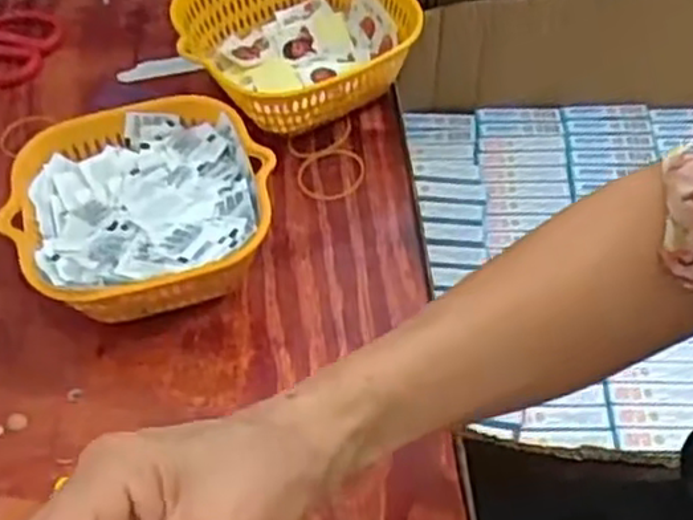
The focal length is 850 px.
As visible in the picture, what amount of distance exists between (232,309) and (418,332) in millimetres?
188

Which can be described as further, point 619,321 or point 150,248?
point 150,248

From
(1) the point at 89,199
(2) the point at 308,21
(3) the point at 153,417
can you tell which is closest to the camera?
(3) the point at 153,417

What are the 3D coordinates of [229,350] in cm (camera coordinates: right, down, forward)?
(-6.7, 5.2, 48.6)

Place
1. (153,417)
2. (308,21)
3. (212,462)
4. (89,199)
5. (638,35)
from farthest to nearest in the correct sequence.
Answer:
(638,35), (308,21), (89,199), (153,417), (212,462)

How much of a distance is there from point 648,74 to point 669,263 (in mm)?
630

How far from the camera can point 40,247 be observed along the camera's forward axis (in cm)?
47.9

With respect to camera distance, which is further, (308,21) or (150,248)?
(308,21)

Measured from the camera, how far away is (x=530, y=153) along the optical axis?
2.890 feet

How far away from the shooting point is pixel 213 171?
0.505 meters

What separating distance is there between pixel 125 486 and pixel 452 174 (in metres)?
0.572

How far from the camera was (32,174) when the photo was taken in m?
0.499

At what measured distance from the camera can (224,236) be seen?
466 millimetres

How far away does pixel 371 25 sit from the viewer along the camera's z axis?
0.606 m

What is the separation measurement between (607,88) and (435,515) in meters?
0.643

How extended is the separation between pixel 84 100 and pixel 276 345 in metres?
0.266

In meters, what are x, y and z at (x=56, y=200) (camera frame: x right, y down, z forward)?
(-0.172, -0.035, 0.507)

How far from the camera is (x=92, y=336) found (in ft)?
1.635

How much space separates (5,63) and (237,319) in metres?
0.297

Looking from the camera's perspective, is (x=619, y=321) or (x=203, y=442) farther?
(x=619, y=321)

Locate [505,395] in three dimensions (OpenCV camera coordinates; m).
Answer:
(0.066, 0.056, 0.347)

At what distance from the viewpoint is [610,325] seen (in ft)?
1.205

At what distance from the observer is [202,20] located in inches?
23.31
